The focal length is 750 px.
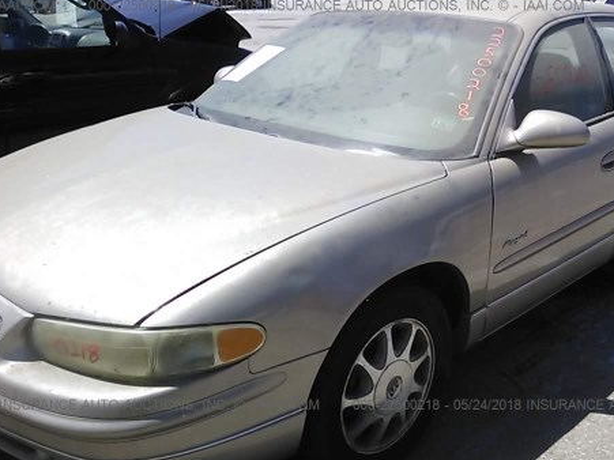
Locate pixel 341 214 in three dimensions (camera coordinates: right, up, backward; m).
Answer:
(0.11, 0.05, -2.34)

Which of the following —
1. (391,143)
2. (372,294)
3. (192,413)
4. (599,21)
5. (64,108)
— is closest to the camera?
(192,413)

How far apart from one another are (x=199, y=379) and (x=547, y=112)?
170 centimetres

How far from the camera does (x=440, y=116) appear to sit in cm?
290

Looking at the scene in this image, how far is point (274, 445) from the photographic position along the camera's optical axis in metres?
2.22

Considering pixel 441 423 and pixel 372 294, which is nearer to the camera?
pixel 372 294

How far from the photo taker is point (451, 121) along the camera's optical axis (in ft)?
9.44

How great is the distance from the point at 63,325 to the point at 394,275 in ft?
3.25

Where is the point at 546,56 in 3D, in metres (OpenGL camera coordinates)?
(1.02, 0.74, -3.19)

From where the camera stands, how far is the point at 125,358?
1983 millimetres

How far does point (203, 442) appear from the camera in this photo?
6.76 ft

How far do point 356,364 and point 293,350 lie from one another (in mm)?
325

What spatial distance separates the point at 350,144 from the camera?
2.85 metres

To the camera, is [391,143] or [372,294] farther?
[391,143]

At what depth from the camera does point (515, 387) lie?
319 centimetres

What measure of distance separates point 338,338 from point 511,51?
4.88 ft

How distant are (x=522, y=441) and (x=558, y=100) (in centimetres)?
145

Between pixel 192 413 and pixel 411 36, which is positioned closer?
pixel 192 413

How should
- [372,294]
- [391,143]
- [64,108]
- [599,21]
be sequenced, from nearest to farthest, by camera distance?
[372,294] < [391,143] < [599,21] < [64,108]

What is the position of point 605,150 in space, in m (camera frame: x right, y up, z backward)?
(1.34, 0.36, -3.34)

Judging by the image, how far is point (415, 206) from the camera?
2.50m

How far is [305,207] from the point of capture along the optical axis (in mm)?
2366

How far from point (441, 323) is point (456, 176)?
0.53m
